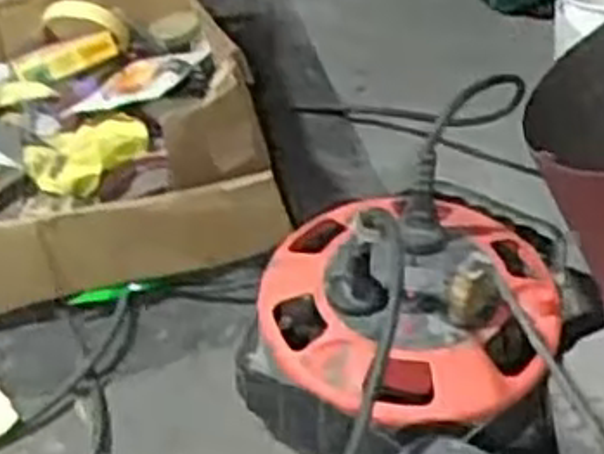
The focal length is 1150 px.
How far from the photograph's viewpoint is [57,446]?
807mm

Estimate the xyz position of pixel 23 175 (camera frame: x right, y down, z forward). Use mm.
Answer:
(-234, -43, 984)

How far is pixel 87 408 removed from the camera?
82.9 cm

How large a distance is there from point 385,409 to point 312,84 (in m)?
0.472

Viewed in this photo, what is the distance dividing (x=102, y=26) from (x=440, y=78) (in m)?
0.337

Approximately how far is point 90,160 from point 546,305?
0.402m

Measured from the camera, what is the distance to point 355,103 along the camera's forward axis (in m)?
1.077

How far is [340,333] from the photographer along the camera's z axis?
2.462 ft

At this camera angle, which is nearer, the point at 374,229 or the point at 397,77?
the point at 374,229

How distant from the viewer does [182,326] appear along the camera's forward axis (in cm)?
87.9

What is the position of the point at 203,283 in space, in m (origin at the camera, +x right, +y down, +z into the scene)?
(-0.076, 0.043, 0.897)

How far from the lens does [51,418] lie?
0.826m

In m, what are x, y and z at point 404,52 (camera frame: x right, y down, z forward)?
(0.105, -0.179, 1.178)

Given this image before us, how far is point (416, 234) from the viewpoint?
807mm

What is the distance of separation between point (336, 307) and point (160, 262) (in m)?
0.183

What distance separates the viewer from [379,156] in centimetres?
105.6

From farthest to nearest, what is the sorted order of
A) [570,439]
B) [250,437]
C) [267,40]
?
[267,40] > [250,437] > [570,439]

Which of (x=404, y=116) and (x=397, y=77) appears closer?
(x=404, y=116)

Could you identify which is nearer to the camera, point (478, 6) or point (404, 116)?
point (404, 116)

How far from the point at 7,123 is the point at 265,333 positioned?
0.373 metres

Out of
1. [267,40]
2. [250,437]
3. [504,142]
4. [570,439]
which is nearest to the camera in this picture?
[570,439]

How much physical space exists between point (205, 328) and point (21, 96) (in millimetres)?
301

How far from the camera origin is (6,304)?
0.883 meters
